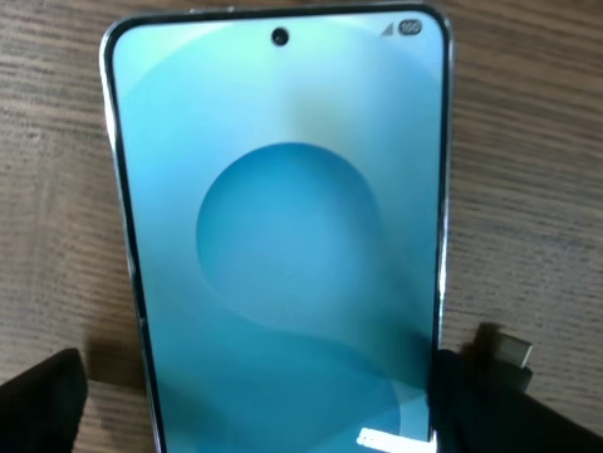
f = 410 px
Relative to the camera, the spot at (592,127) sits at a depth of 10 cm.
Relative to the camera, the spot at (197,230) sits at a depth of 8 cm.
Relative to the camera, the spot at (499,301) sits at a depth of 11 cm.
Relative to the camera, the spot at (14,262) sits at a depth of 9 cm.
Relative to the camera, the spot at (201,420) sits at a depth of 9 cm.
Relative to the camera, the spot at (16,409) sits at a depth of 6 cm.
